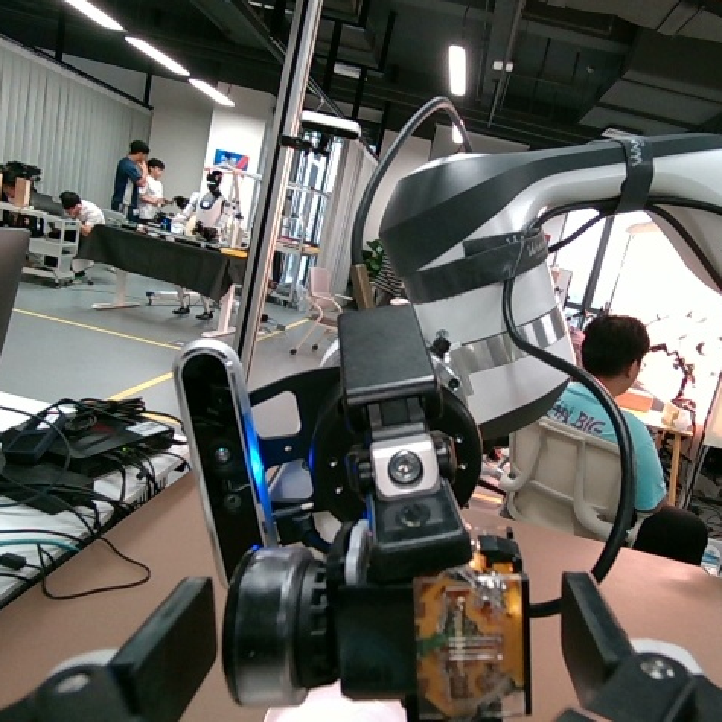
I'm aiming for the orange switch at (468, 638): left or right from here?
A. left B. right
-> B. right
